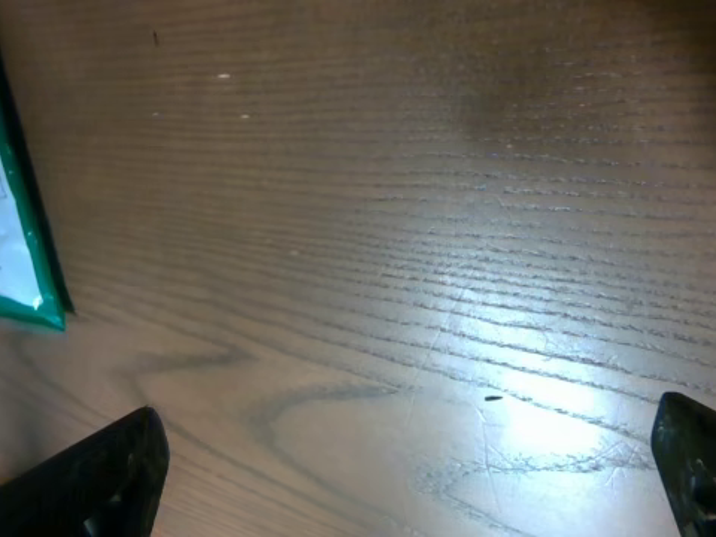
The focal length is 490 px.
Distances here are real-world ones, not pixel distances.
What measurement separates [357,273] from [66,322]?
0.213 metres

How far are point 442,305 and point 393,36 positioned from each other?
0.097 metres

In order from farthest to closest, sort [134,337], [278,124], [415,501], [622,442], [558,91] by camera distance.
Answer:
[134,337]
[415,501]
[278,124]
[622,442]
[558,91]

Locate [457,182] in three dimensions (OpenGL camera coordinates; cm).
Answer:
(3.5, 3.0, -16.6)

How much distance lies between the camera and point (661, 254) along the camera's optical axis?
14.1 centimetres

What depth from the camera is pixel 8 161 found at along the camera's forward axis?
0.268 meters

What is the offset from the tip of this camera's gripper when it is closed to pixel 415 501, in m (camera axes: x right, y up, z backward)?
(0.019, -0.073, -0.126)

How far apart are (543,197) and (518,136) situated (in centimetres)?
2.1

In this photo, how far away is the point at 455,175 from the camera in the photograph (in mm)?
165

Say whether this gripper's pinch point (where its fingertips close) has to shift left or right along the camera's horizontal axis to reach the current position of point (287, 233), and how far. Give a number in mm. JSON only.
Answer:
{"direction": "left", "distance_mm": 37}

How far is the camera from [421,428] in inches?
8.09

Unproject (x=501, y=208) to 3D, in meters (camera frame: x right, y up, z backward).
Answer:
(0.049, 0.021, -0.161)

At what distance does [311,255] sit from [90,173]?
0.134m

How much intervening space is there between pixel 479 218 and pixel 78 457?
131 mm

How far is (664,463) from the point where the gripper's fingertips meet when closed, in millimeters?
51

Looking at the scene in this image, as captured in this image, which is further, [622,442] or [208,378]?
[208,378]

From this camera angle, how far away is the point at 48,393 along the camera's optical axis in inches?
13.80

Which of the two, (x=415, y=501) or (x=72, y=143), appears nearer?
(x=415, y=501)

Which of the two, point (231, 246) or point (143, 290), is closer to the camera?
point (231, 246)

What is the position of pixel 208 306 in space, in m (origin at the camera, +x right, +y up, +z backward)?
(-0.073, -0.019, -0.246)

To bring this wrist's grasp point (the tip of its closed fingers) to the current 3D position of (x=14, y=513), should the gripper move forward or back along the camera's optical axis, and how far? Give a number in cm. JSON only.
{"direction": "back", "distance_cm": 3.0}

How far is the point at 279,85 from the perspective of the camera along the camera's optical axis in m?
0.188

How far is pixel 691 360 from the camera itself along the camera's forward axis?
14.6cm

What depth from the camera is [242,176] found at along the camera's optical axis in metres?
0.210

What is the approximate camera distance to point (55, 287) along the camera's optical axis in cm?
29.5

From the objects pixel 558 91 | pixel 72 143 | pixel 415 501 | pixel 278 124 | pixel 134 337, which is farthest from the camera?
pixel 134 337

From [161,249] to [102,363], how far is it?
0.106 meters
